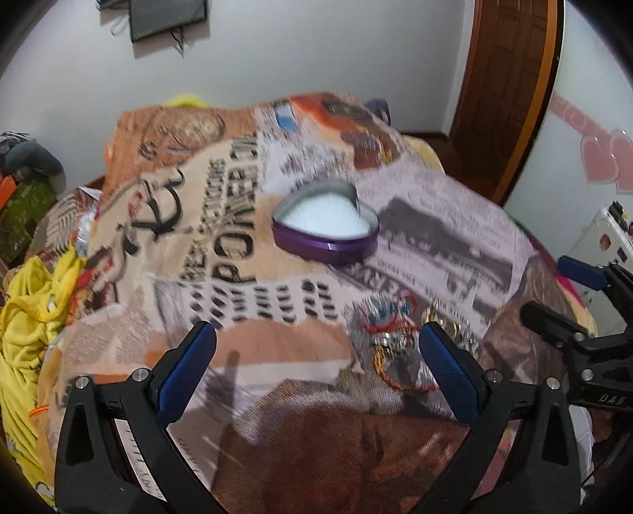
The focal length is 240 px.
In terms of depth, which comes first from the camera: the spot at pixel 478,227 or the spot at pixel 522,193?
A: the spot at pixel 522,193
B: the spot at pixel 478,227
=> B: the spot at pixel 478,227
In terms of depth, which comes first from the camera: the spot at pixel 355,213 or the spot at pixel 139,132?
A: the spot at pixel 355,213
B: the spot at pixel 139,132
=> A: the spot at pixel 355,213
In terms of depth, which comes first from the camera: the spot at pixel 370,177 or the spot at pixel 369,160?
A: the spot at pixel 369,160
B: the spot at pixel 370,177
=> B: the spot at pixel 370,177
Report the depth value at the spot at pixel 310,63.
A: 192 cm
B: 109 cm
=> B: 109 cm
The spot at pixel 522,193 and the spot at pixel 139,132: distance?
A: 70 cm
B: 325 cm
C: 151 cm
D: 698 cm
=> C: 151 cm
